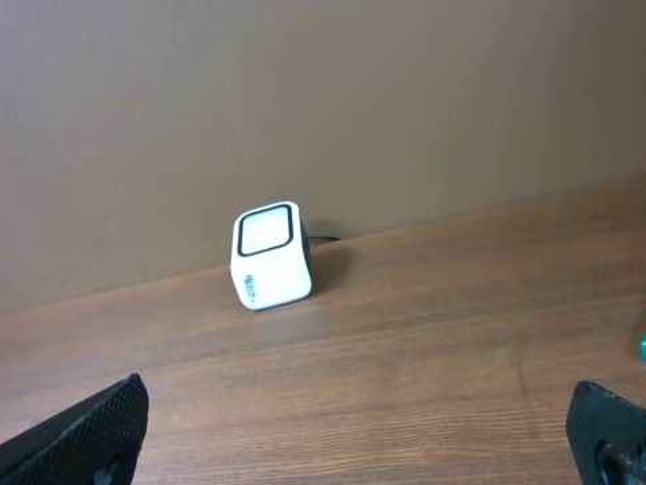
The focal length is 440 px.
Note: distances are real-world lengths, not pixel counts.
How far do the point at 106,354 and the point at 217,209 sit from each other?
0.785 ft

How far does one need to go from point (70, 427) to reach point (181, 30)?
57.3 centimetres

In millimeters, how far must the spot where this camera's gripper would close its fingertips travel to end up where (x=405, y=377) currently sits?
283

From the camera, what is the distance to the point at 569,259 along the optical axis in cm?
43.3

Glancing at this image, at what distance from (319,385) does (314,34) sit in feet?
1.330

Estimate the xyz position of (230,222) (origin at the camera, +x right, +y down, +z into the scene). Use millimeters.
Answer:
(-136, -29, 666)

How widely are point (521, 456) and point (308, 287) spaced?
0.302m

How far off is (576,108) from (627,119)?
68 mm

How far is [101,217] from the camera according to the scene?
69.0 centimetres

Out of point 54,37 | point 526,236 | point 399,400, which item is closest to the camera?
point 399,400

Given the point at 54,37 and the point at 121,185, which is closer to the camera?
the point at 54,37

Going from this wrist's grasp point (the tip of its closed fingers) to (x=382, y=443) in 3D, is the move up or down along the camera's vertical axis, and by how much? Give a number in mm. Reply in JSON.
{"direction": "down", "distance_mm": 109}

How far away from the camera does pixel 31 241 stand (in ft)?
2.386

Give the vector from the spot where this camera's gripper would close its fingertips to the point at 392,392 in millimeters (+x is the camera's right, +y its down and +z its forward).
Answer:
(49, 87, 255)

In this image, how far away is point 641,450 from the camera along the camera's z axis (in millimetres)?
67

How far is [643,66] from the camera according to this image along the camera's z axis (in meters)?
0.493

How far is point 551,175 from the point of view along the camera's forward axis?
1.861 ft

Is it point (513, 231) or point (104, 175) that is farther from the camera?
point (104, 175)

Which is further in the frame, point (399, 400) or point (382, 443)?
point (399, 400)

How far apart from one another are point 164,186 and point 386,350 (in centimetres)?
42.5

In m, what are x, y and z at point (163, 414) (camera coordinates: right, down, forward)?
(-0.147, 0.160, 0.417)

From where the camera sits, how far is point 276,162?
612 millimetres

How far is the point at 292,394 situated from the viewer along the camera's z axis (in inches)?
15.16

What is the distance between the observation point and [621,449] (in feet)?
0.236

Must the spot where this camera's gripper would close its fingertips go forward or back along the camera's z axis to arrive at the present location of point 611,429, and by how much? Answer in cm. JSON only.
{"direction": "back", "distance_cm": 2.0}

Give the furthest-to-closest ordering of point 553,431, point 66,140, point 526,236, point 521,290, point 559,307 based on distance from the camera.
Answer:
point 66,140 > point 526,236 > point 521,290 > point 559,307 > point 553,431

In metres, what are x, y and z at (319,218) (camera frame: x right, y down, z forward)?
(-0.003, -0.034, 0.643)
